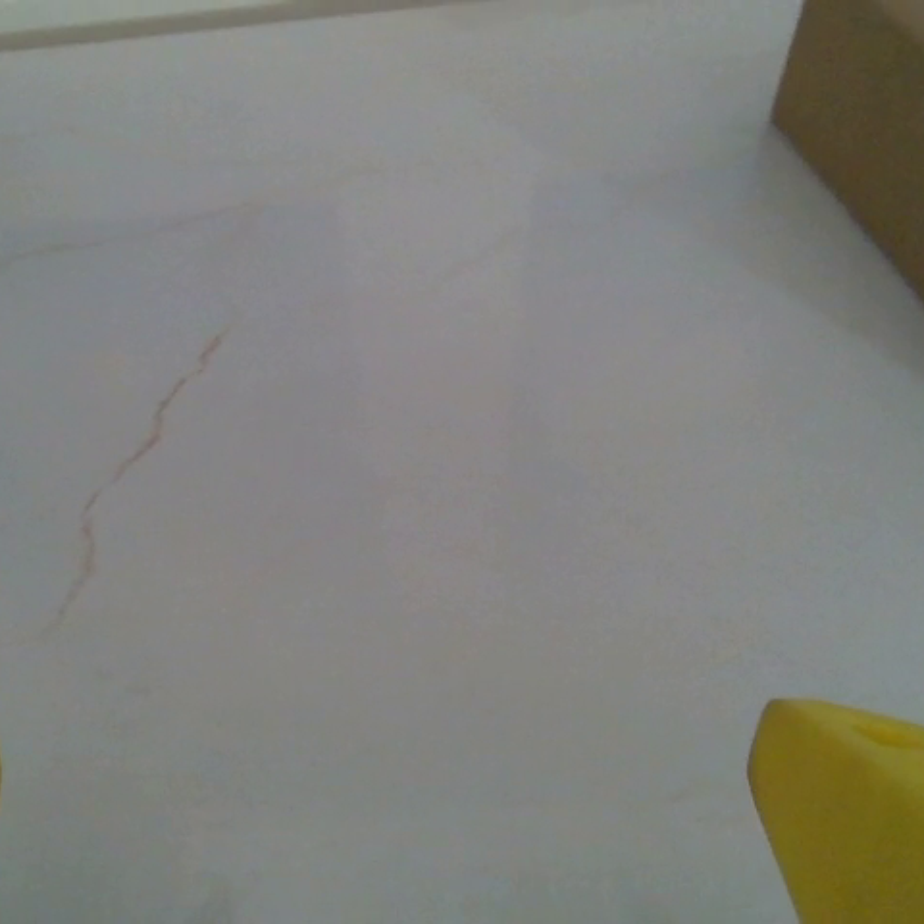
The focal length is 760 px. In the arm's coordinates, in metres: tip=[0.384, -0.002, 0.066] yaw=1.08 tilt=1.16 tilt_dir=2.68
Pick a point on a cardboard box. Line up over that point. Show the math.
Cardboard box: pixel (876, 87)
Spot straight below the gripper: (393, 850)
Error right in the picture ~ 0.145 m
Error up in the picture ~ 0.183 m
Picture right, in the arm's axes = (cos(yaw), sin(yaw)) = (cos(1.08), sin(1.08)) = (0.471, 0.882)
Picture up, in the arm's axes = (-sin(yaw), cos(yaw)) = (-0.882, 0.471)
Move = error right * picture right + error up * picture up = 0.145 * (0.471, 0.882) + 0.183 * (-0.882, 0.471) = (-0.093, 0.214) m
New position = tip + move = (0.384, -0.002) + (-0.093, 0.214) = (0.291, 0.212) m
Length of the move = sqrt((-0.093)**2 + 0.214**2) = 0.233 m
Lined up before moving (within 0.02 m)? 0.233 >= 0.02, so no
